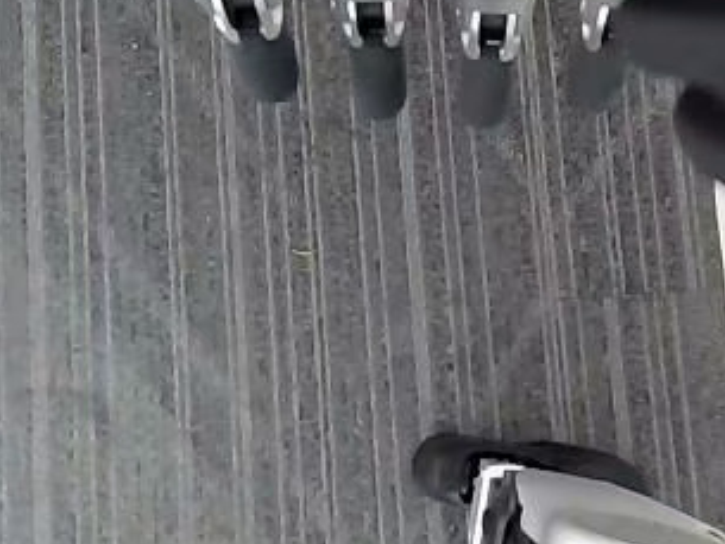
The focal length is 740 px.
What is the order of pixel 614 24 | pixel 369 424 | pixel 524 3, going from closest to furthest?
pixel 614 24 → pixel 524 3 → pixel 369 424

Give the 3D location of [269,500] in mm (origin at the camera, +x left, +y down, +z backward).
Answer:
(72, 186, -632)

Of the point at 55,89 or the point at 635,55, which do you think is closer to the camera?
the point at 635,55

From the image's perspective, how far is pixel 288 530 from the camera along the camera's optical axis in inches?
24.73

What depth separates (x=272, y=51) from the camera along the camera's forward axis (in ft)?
0.617

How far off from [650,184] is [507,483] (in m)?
0.364

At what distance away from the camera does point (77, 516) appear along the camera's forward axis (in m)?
0.649

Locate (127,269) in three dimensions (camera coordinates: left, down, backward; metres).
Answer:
(0.187, -0.002, -0.661)

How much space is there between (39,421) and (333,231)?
0.912ft

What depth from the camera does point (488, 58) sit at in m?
0.205

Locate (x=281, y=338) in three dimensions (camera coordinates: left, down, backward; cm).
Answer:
(6.4, 5.5, -64.2)

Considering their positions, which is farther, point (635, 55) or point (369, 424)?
point (369, 424)

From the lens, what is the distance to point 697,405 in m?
0.599

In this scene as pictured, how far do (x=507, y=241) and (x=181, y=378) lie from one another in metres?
0.292

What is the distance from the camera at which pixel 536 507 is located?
1.041ft

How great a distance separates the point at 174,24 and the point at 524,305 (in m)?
0.383

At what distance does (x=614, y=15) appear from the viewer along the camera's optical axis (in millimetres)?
61

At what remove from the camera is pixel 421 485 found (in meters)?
0.596

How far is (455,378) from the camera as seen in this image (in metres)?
0.624

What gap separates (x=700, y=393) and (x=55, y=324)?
0.538 meters

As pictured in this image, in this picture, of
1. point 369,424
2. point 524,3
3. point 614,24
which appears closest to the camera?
point 614,24

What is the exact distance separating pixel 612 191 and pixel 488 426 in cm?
23.2

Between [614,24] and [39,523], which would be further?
[39,523]
